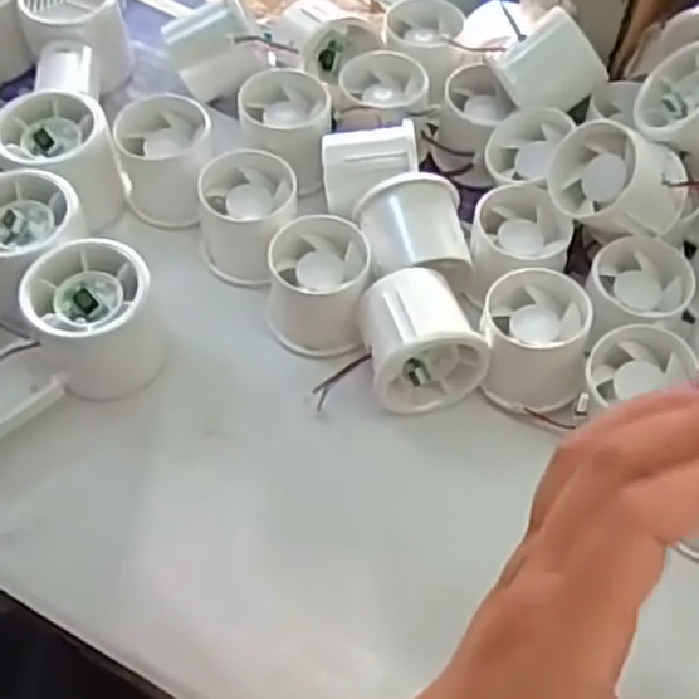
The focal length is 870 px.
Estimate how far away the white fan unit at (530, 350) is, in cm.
44.0
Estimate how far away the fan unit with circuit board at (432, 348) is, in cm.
43.2
